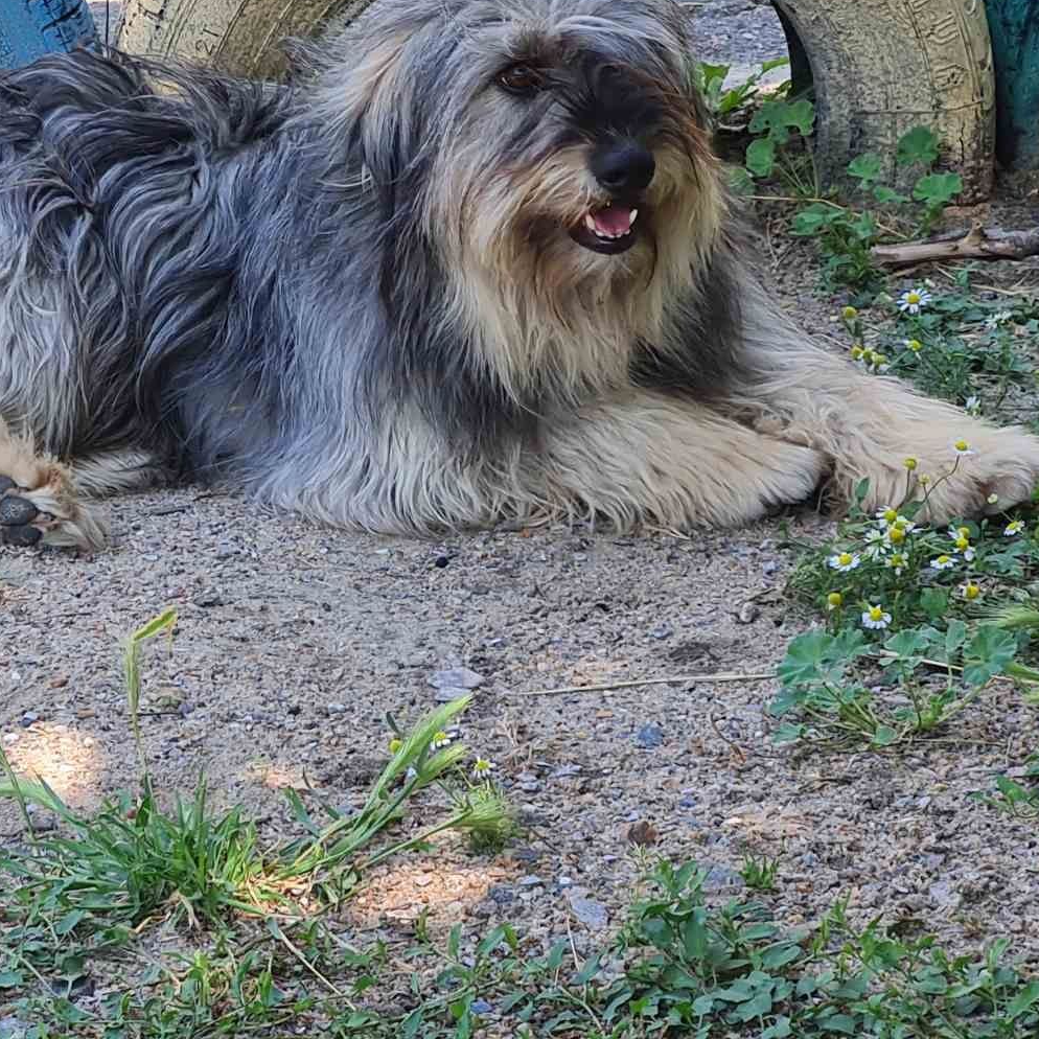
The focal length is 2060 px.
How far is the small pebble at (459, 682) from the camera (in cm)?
354.7
